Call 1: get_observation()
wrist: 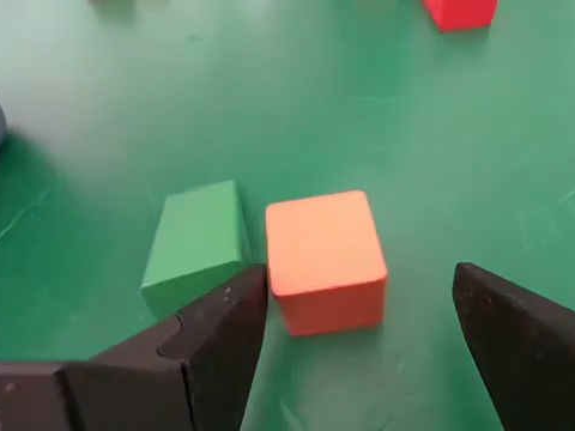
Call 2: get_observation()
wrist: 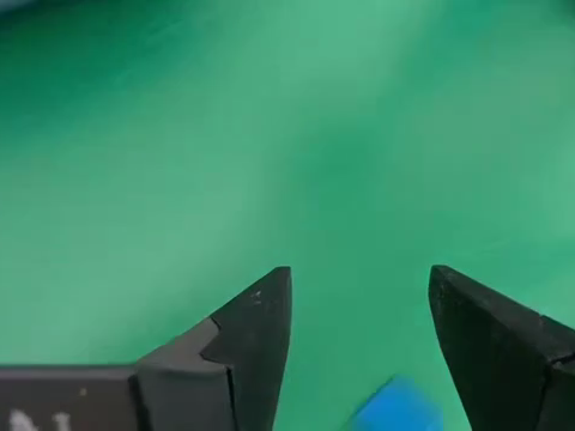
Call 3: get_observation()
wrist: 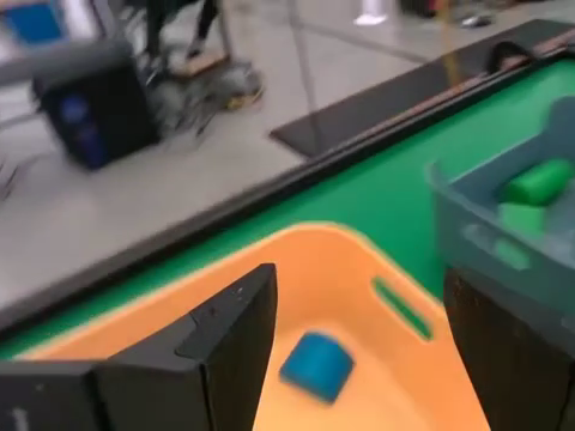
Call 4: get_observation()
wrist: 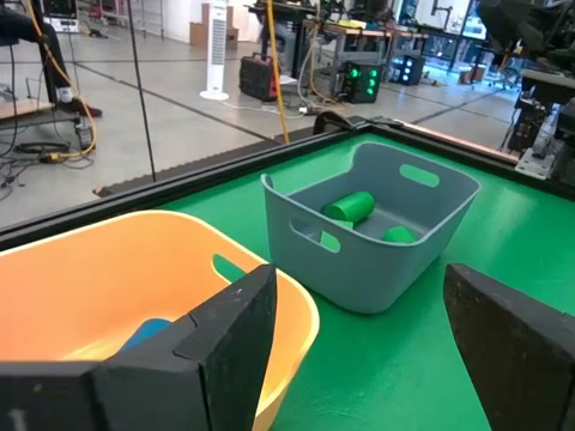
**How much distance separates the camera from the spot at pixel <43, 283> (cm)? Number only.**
23.2

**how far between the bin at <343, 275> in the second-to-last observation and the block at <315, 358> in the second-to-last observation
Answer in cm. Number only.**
5.4

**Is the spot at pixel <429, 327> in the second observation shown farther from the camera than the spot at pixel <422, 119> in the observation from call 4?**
no

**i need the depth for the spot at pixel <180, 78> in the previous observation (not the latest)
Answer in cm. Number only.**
292.3

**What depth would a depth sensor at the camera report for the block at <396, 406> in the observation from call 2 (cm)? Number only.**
20.1

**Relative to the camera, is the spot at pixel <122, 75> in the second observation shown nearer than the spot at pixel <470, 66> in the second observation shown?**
yes

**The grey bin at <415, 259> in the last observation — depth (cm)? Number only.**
28.9

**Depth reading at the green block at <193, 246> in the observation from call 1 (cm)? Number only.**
12.2

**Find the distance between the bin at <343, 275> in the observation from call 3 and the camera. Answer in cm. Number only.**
24.5

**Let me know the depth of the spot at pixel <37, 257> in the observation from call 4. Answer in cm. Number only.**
22.7

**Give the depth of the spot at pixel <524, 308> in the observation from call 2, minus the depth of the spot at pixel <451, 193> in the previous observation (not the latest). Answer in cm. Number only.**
-17.7

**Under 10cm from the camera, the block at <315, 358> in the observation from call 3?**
no

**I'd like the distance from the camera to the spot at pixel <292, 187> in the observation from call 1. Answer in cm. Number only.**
16.2

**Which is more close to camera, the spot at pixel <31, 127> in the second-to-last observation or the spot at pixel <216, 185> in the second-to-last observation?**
spot at pixel <216, 185> in the second-to-last observation

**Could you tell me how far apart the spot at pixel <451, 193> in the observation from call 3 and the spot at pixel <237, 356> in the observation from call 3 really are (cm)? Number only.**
21.4

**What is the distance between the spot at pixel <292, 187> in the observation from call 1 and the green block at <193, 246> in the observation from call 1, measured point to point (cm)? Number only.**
5.5

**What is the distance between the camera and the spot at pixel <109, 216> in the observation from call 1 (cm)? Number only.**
16.8

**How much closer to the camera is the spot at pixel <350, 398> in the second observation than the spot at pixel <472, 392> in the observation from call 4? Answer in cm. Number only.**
6.8

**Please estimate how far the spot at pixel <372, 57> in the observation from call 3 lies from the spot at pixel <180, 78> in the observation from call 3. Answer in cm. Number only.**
153.4

